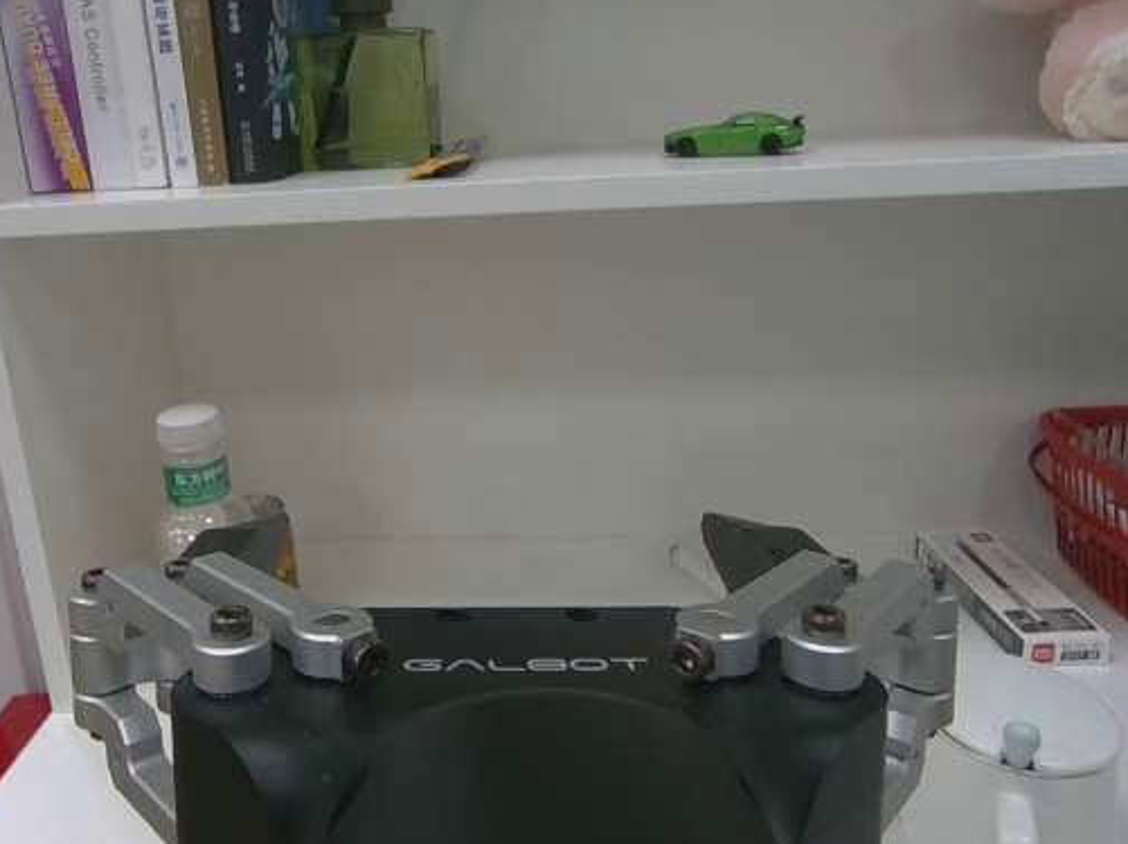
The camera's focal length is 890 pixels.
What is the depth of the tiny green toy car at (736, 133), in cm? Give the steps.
True size: about 7.9 cm
Edge pixels: (667, 133), (804, 133)
Apparent size = 804 - 667 = 137 px
Distance = focal length * true size / apparent size = 890 * 7.9 / 137 = 51.3 cm
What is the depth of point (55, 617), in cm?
57.5
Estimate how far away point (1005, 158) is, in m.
0.45
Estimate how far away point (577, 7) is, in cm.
67.2
